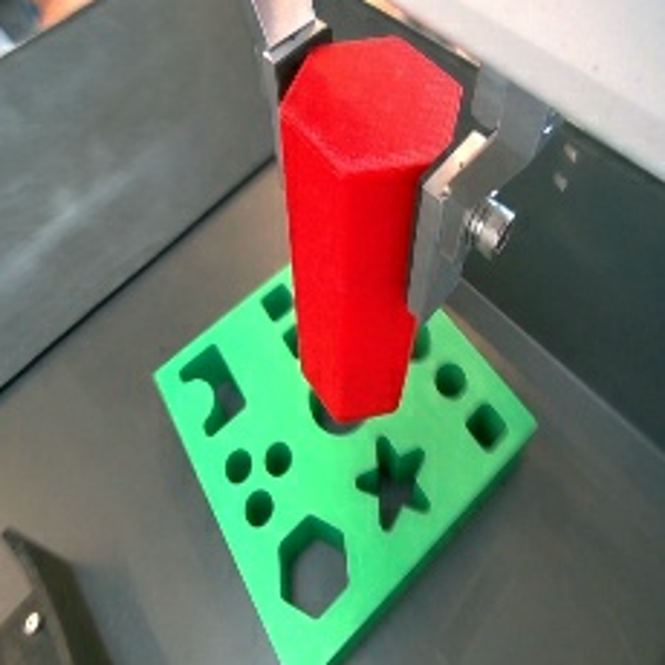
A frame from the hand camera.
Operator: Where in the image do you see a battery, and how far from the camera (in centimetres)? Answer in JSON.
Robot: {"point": null, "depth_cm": null}
Operator: Where in the image do you see a peg, and how far from the camera (in centimetres)? Answer in JSON.
Robot: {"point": [351, 247], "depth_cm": 12.2}
